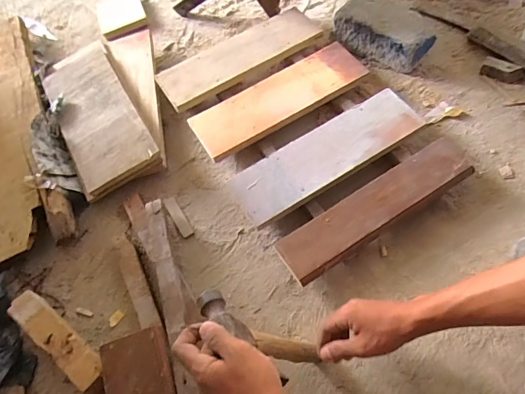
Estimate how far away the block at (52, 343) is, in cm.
57.7
